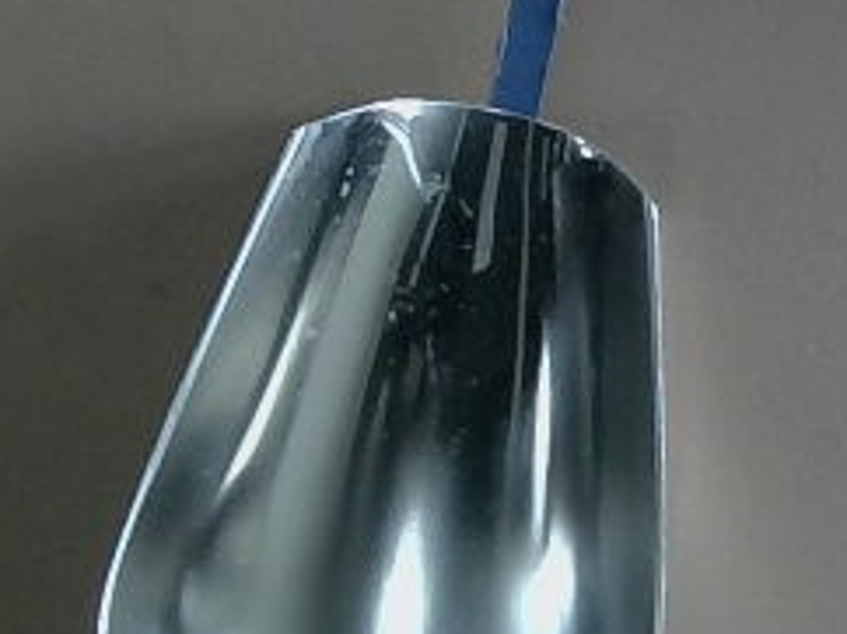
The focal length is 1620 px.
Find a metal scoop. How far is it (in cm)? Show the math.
Location: (386, 593)
Endpoints: (106, 584), (659, 584)
Span in the image = 659 - 106 = 553 px
Real span: about 9.9 cm
Depth = focal length * real span / span in the image = 1620 * 9.9 / 553 = 29.0 cm
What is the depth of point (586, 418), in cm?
30.7
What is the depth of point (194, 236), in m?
0.325
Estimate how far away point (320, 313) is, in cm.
30.2
